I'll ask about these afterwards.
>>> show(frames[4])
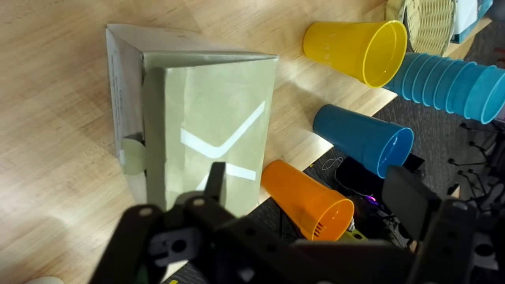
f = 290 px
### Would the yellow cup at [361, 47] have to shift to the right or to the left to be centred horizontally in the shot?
left

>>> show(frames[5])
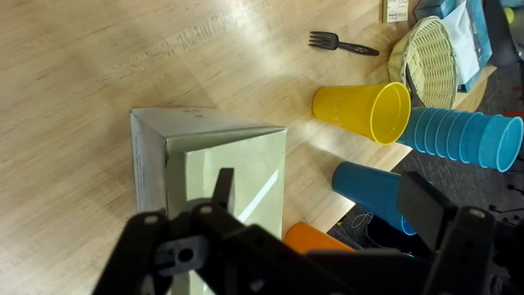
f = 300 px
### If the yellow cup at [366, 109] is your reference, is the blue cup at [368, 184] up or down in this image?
down

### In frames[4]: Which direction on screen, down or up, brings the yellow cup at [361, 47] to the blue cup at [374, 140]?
down

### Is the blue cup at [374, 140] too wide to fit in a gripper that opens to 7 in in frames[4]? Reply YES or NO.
NO

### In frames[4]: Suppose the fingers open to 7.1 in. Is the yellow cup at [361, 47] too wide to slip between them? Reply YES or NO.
NO

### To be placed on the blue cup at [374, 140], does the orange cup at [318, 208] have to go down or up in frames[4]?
up

